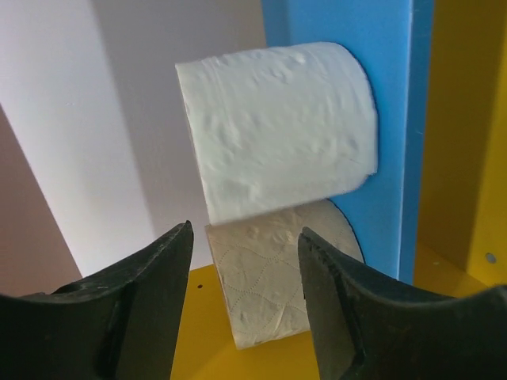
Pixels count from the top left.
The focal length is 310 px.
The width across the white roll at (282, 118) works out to 0.105 m.
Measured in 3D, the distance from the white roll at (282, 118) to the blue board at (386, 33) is 0.067 m.
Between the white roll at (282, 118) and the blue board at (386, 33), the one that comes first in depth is the blue board.
